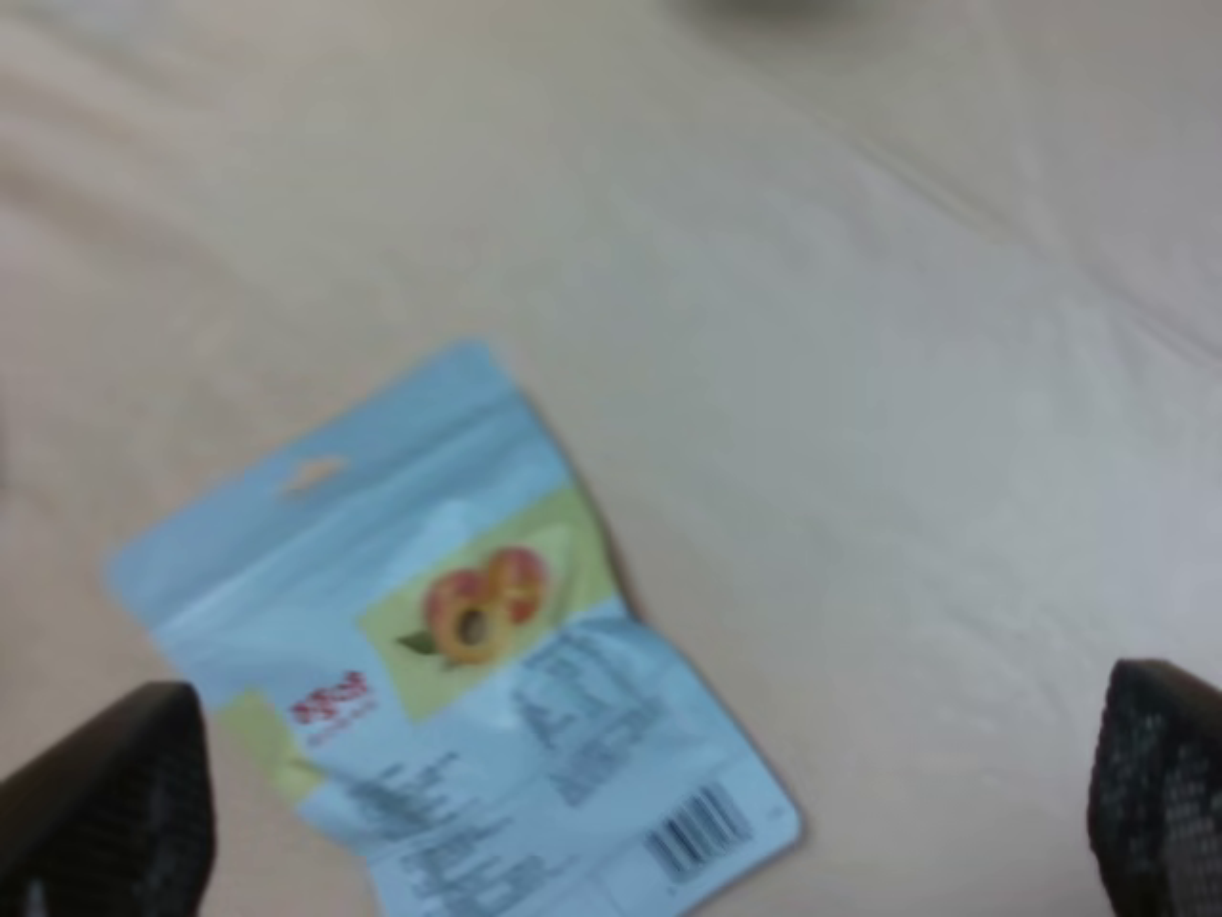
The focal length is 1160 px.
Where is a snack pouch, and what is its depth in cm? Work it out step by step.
Pixel: (405, 625)
Edge pixels: (292, 804), (616, 591)
Size in the image = sqrt((616 - 292)^2 + (804 - 591)^2) = 388 px
True size ≈ 12.6 cm
Distance = focal length * true size / size in the image = 1160 * 12.6 / 388 = 37.7 cm
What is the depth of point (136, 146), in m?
0.37
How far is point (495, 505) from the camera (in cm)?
37.1
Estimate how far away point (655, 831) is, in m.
0.38
